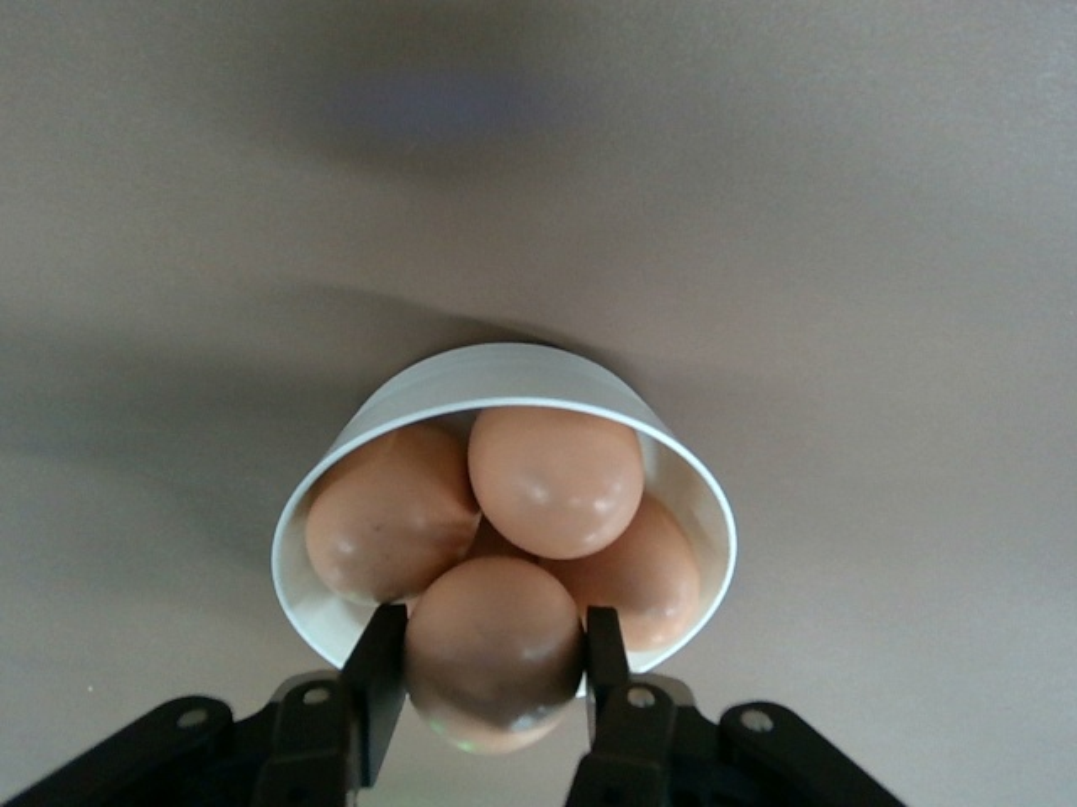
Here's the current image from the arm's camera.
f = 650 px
How wide must the gripper open to fit around the egg in centimeters? Format: JSON

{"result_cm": 3.6}

Give me the range from the camera to the round white bowl. Use centimeters. Format: JSON

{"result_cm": 15.0}

Please report the distance between the lens and the egg. Use centimeters. Format: JSON

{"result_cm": 13.1}

